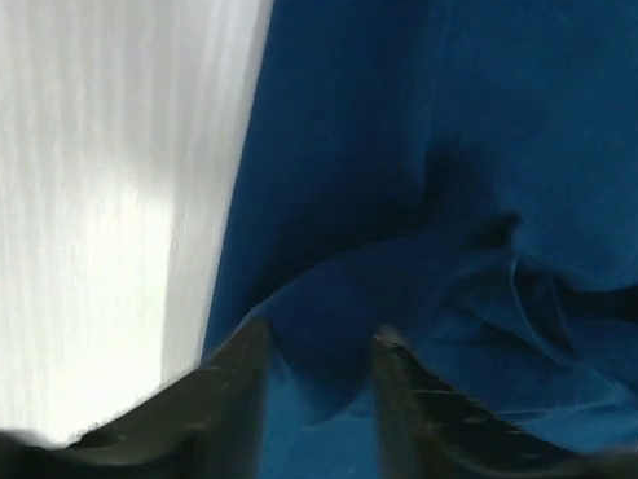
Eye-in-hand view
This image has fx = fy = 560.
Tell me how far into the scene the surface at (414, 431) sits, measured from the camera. 80 millimetres
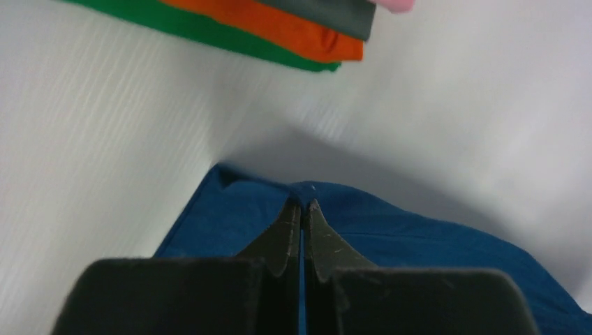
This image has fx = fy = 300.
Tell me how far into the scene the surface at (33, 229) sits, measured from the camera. 220 millimetres
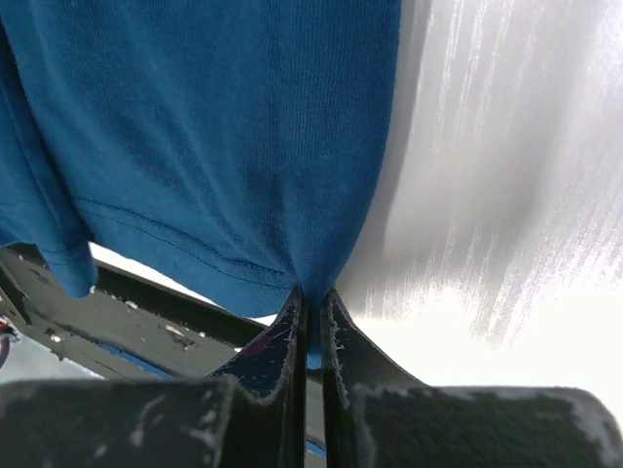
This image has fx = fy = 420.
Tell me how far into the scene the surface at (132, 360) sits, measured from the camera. 280 millimetres
